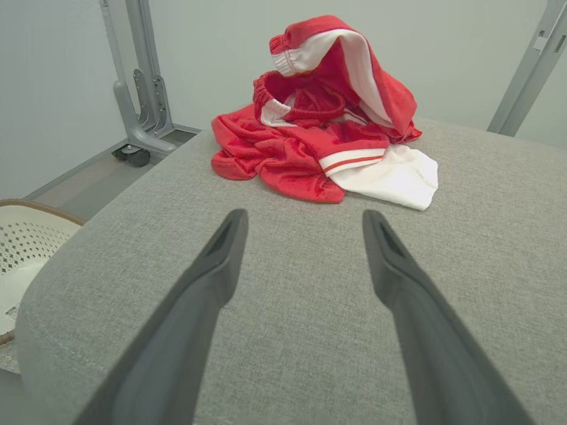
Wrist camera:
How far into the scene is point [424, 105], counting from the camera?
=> 720 millimeters
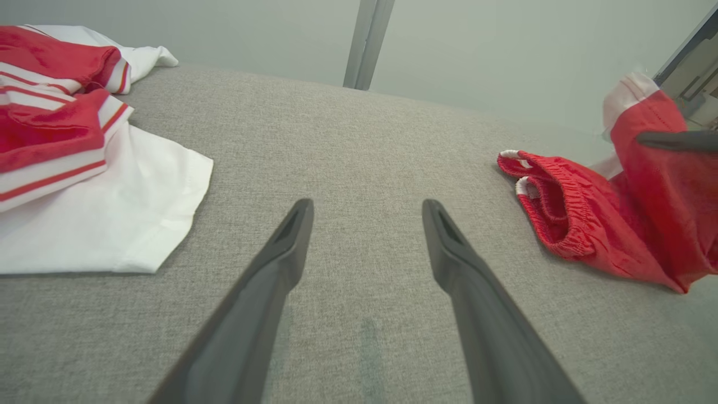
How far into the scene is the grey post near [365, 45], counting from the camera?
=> 643 millimeters
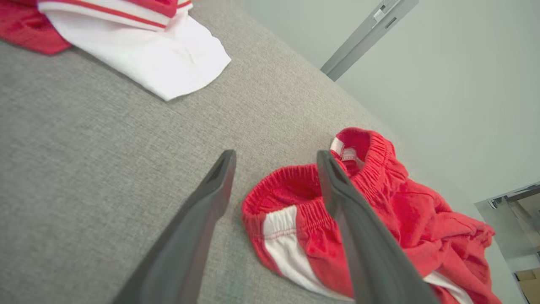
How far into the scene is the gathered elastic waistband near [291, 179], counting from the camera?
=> 156 millimeters
